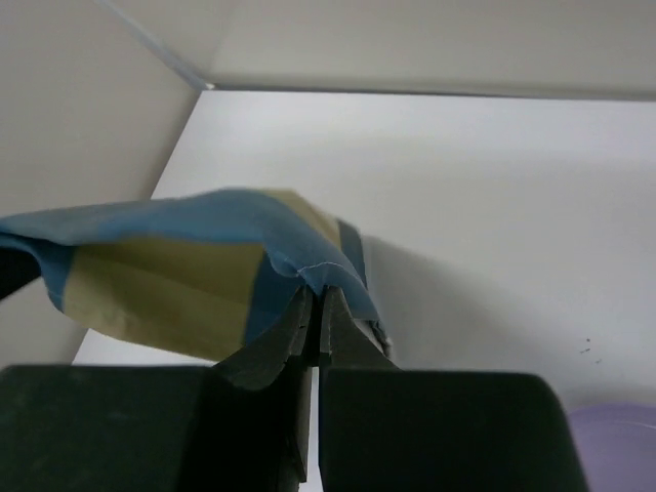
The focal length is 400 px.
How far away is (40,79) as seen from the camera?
66.1cm

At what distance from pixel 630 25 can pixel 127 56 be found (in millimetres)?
794

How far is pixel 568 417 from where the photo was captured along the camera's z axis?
38.3 cm

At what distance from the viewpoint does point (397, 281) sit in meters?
0.522

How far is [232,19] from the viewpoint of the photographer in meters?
0.618

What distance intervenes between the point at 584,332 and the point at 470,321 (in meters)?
0.114

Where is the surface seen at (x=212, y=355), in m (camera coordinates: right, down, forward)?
(-0.075, 0.067, 0.241)

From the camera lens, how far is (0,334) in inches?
27.49

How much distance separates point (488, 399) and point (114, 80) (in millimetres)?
899

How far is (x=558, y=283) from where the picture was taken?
1.427 ft

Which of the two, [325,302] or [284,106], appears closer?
[325,302]

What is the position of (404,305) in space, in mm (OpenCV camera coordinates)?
(84, 79, 506)

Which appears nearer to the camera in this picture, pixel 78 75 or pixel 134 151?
pixel 78 75

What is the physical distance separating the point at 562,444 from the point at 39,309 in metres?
0.915

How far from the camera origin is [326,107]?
692mm

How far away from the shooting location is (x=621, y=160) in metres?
0.447

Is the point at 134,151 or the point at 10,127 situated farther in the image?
the point at 134,151
